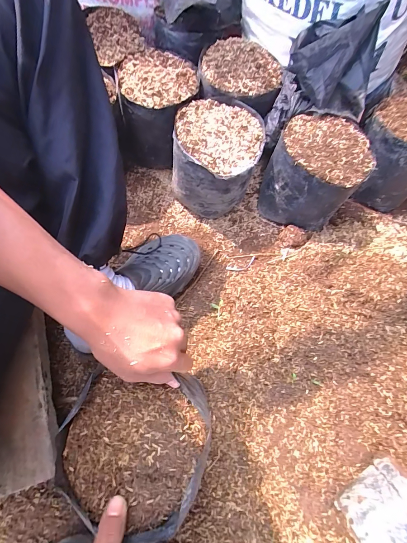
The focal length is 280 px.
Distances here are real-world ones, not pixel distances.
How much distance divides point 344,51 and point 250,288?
16.89 inches

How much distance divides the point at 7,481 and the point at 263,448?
0.352 m

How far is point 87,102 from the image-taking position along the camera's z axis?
1.020 feet

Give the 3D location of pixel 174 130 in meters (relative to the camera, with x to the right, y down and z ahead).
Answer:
(-0.050, -0.243, 0.489)

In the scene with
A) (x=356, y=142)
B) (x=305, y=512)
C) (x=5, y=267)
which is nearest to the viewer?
(x=5, y=267)

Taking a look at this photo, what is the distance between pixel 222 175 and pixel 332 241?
25.7 centimetres

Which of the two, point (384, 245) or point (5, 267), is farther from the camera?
point (384, 245)

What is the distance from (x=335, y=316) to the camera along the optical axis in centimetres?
47.1

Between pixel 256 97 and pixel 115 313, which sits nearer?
pixel 115 313

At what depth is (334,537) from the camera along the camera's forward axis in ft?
1.357

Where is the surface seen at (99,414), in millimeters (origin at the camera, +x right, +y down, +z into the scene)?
(-119, 163, 323)

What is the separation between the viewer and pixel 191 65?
55.0 cm

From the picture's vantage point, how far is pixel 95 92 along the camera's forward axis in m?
0.314

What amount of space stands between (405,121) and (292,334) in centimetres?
45.1

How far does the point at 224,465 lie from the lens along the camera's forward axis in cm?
41.8

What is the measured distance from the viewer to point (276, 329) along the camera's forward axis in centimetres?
46.3

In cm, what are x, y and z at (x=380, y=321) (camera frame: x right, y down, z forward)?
(29.9, 8.4, 48.0)

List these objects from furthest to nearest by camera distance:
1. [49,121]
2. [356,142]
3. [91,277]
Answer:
[356,142], [49,121], [91,277]

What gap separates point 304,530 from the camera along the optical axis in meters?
0.412

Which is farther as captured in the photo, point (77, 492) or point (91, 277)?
point (77, 492)

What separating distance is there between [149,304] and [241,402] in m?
0.263

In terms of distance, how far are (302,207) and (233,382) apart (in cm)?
33.9

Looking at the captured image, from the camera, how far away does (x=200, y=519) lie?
400mm
